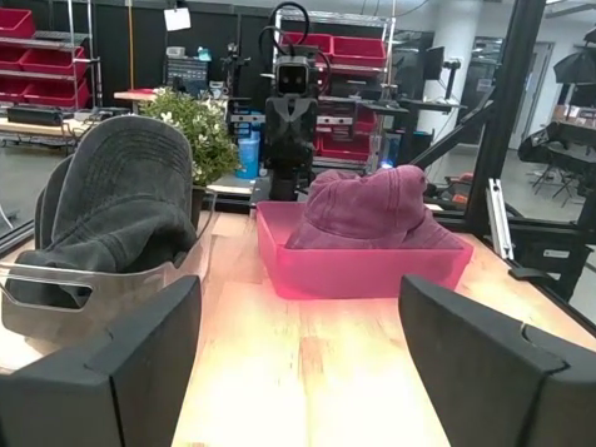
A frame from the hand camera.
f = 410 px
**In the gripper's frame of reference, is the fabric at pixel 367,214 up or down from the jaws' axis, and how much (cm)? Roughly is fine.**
10 cm down

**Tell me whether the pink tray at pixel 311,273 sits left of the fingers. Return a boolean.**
False

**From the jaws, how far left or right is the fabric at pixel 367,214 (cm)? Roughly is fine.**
11 cm to the right

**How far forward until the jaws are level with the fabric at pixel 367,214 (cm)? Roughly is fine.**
Approx. 38 cm

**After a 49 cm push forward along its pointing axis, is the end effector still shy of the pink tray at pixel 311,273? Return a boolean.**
False

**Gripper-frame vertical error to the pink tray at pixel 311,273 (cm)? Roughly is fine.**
17 cm down

